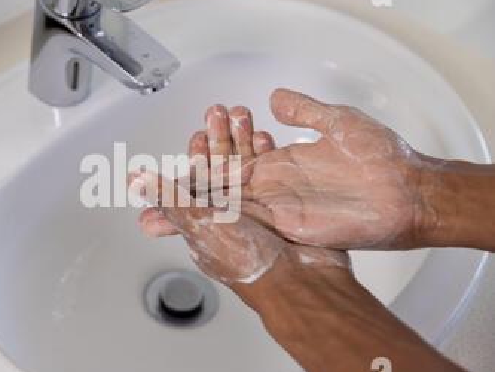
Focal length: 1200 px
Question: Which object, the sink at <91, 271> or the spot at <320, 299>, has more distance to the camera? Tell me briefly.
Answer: The sink at <91, 271> is deeper.

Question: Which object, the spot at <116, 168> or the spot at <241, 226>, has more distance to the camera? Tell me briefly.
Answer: The spot at <116, 168> is deeper.

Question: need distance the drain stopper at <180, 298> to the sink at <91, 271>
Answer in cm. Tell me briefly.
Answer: Just about 7.8 cm.

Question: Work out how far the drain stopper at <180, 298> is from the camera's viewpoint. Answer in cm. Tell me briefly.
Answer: It's 99.9 cm away.

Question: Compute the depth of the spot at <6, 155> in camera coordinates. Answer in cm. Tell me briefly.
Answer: Roughly 93.5 cm.

